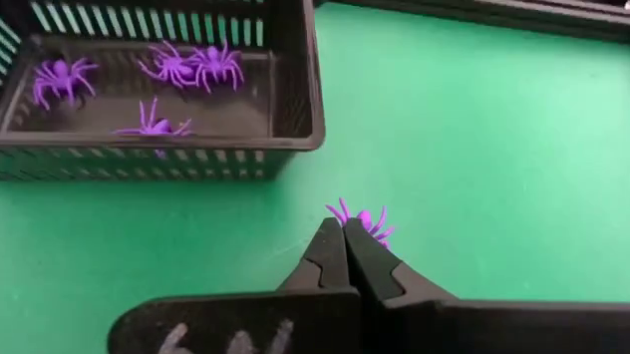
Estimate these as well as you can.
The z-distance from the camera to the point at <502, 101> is 8.6 inches.
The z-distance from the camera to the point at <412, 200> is 6.7 inches.
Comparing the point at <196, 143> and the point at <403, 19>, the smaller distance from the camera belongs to the point at <196, 143>.
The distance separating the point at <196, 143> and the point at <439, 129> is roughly 5.8 inches.
